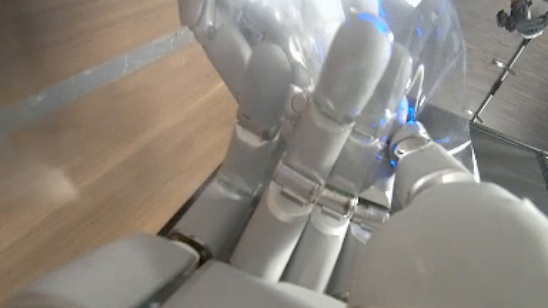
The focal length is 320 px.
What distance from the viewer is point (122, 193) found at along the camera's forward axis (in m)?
0.420

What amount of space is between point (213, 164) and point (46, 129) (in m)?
0.371

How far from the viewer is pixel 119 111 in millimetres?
376

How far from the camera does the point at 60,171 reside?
329mm

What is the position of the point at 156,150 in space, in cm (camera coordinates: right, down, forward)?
(-15.2, -0.1, 46.1)

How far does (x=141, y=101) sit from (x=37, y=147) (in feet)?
0.410

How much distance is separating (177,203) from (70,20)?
0.323 m

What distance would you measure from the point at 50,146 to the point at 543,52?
2.463 metres

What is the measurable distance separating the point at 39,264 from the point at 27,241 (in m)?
0.033

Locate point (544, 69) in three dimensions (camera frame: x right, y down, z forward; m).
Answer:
(1.715, -0.506, 1.855)

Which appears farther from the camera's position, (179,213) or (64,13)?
(179,213)

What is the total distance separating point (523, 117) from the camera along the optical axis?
2.022 m

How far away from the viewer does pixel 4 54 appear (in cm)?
25.8

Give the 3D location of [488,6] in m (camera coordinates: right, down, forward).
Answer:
(1.283, -0.810, 1.842)

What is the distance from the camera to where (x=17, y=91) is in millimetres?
273

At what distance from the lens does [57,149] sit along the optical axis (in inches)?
12.50

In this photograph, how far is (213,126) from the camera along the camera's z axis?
606 mm

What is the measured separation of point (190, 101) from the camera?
507mm
